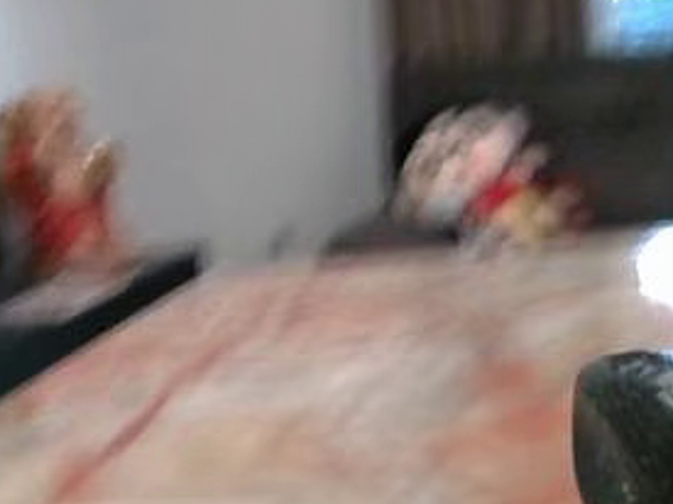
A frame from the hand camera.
What depth does the camera see pixel column 236, row 387 at?
A. 42.6 inches
B. 24.9 inches
Answer: B.
depth of pixel column 72, row 466
A. 20.8 inches
B. 11.8 inches
C. 36.7 inches
Answer: A.
Checking: how far is pixel column 267, row 321 from my camera right now?
A. 31.5 inches
B. 20.1 inches
Answer: A.
From this vantage point, how far off is pixel column 353, row 473?
A. 31.3 inches
B. 18.6 inches
Answer: B.
Estimate depth: pixel column 23, row 475.
A. 20.6 inches
B. 45.0 inches
Answer: A.
